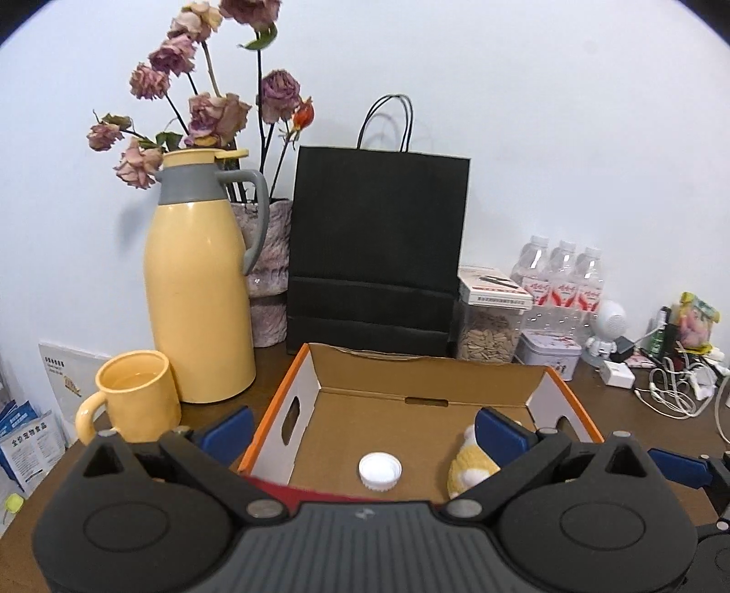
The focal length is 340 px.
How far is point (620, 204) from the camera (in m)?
0.499
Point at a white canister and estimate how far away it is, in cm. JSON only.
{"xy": [543, 349], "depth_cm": 48.6}
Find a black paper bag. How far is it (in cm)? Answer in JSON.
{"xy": [376, 219], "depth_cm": 46.1}
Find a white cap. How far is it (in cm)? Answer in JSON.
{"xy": [381, 470], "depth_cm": 30.2}
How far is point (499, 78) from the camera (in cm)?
43.8
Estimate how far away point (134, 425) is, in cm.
29.3
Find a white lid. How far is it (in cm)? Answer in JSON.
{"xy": [485, 287], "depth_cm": 44.4}
